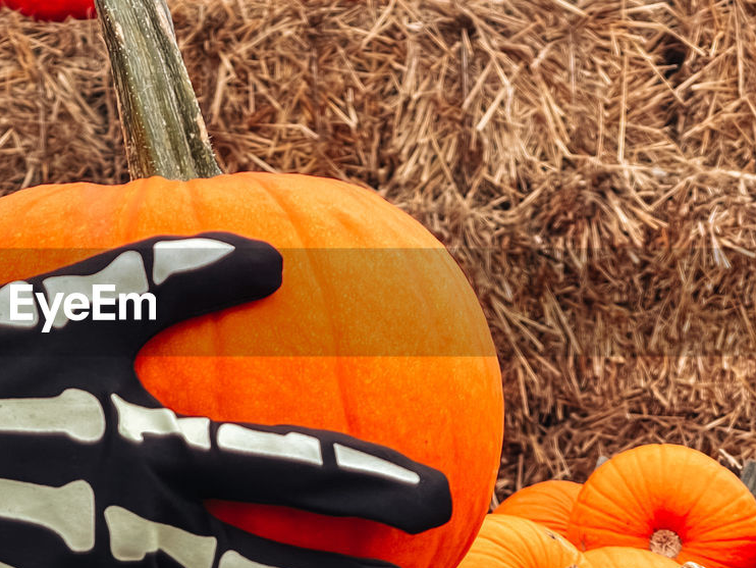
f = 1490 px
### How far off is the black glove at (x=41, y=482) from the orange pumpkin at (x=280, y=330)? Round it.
The distance separating the orange pumpkin at (x=280, y=330) and the black glove at (x=41, y=482) is roughly 3 inches.

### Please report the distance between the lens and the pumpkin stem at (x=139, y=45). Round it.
From the viewpoint of this photo, the pumpkin stem at (x=139, y=45) is 19 inches away.

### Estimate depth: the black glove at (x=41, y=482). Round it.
From the look of it, the black glove at (x=41, y=482) is 15 inches from the camera.

